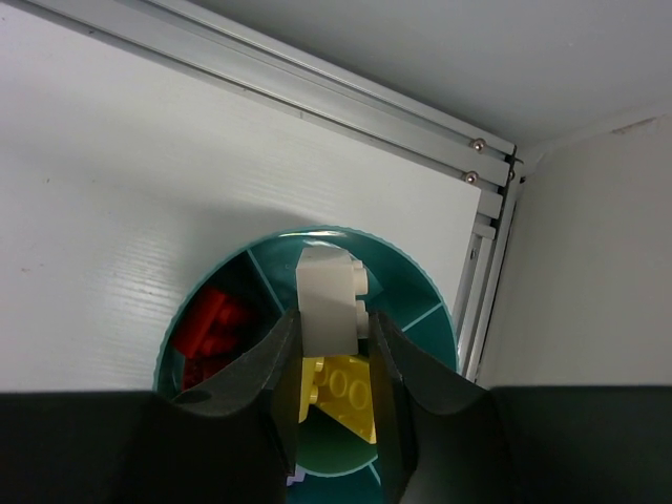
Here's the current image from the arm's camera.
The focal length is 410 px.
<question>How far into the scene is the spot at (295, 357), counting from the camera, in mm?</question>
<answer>109 millimetres.</answer>
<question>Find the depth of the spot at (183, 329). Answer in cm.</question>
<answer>18.1 centimetres.</answer>
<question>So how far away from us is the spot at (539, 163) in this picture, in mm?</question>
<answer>366 millimetres.</answer>
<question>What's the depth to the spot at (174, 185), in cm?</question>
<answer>25.5 centimetres.</answer>
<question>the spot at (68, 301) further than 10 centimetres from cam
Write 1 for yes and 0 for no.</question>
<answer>1</answer>
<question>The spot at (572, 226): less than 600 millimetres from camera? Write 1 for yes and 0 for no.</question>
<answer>1</answer>
